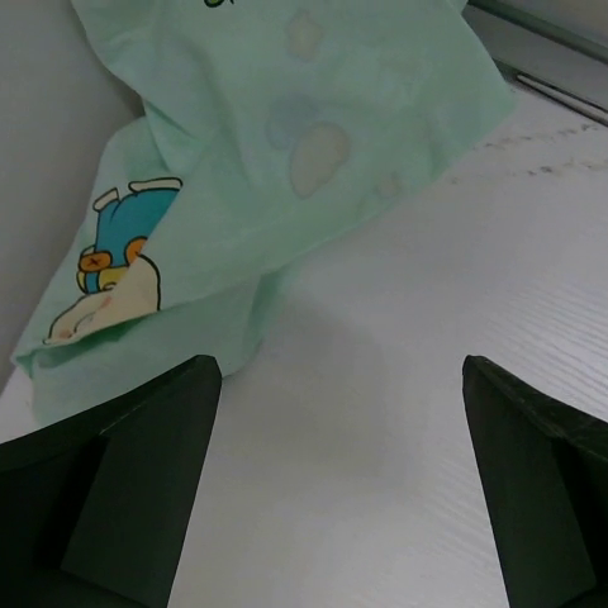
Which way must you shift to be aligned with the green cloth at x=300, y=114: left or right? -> The green cloth at x=300, y=114? left.
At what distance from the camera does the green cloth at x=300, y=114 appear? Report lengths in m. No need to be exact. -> Its depth is about 0.19 m.
